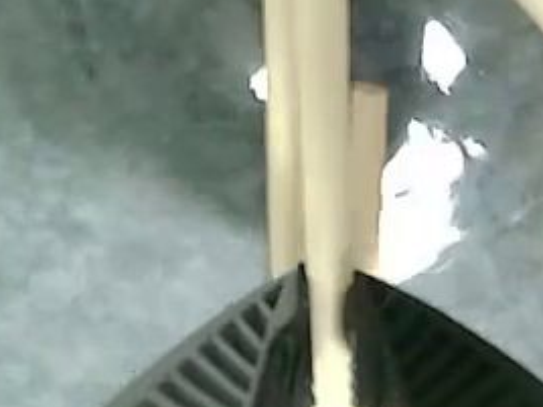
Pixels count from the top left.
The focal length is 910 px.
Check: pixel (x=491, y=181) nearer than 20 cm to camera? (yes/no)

yes

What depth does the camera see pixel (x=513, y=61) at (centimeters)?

roughly 11.8 cm

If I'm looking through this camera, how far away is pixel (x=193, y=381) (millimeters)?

roughly 104 mm

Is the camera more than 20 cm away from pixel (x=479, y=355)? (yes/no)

no

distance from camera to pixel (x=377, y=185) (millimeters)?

roughly 124 mm

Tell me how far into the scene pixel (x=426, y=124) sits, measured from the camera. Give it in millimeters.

roughly 123 mm

